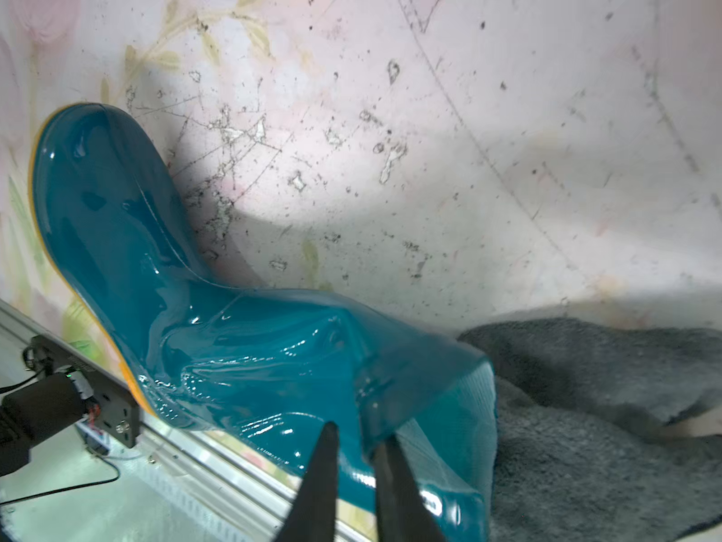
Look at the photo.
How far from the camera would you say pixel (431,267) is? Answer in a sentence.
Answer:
I'd estimate 201 mm.
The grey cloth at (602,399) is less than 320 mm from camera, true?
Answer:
yes
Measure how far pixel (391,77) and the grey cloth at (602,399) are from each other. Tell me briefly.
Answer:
Roughly 201 mm.
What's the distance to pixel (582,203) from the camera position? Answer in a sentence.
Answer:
Its depth is about 167 mm.
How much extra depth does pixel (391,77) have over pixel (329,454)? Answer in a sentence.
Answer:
Pixel (391,77) is 108 mm farther back.
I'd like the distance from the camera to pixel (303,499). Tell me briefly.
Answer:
Close to 61 mm.
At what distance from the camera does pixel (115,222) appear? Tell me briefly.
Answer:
Around 196 mm.
